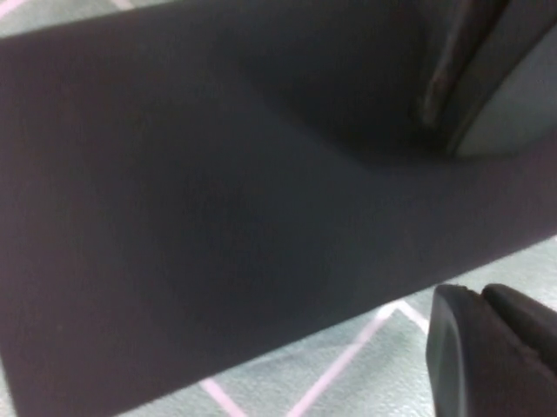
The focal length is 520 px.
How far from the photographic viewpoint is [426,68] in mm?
81

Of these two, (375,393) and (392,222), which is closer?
(392,222)

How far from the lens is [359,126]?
0.087 metres

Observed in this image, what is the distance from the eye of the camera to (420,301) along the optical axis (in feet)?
0.449

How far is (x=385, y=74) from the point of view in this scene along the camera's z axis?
88mm

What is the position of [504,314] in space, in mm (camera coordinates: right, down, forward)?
(41, 18, 96)

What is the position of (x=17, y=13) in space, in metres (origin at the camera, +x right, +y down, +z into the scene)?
(-0.068, -0.054, 0.141)

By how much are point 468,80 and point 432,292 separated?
0.253 feet

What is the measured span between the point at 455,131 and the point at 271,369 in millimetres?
73

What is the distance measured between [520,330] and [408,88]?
1.78 inches

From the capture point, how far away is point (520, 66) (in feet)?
0.211

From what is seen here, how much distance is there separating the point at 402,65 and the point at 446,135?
15 millimetres

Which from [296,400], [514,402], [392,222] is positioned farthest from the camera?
[296,400]

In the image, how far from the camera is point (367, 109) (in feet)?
0.286

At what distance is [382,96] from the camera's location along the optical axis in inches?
3.45

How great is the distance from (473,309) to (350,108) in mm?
44

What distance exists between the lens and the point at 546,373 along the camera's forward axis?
0.246ft

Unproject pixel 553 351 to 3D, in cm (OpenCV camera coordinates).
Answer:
(4.3, 2.1, 8.1)

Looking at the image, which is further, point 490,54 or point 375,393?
point 375,393

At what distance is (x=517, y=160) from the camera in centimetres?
8.9

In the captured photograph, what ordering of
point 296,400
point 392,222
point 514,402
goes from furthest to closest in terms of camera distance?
point 296,400
point 392,222
point 514,402

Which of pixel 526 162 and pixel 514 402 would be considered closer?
pixel 514 402
